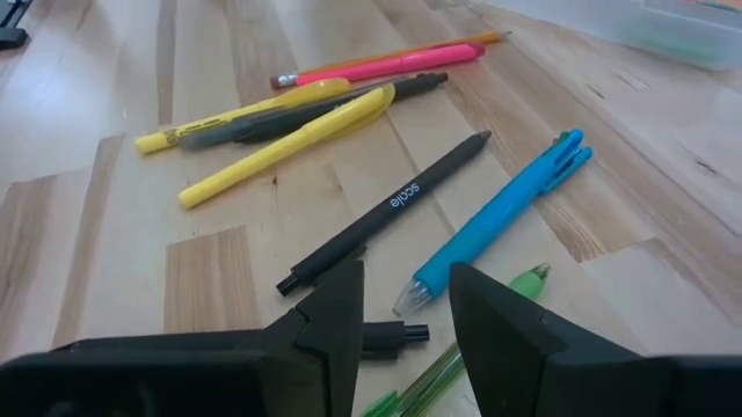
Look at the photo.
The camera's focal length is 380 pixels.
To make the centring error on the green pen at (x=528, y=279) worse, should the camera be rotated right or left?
left

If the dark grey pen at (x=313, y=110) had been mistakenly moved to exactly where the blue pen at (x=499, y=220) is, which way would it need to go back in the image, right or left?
left

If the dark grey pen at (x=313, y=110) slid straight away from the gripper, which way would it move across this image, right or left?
left

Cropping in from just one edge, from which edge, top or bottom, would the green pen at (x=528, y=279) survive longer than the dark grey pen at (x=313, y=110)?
top

